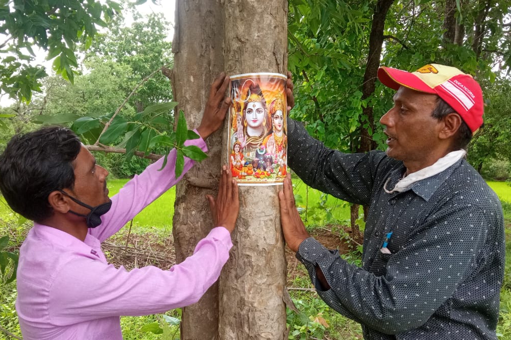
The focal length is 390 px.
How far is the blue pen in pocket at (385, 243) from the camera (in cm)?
150.3
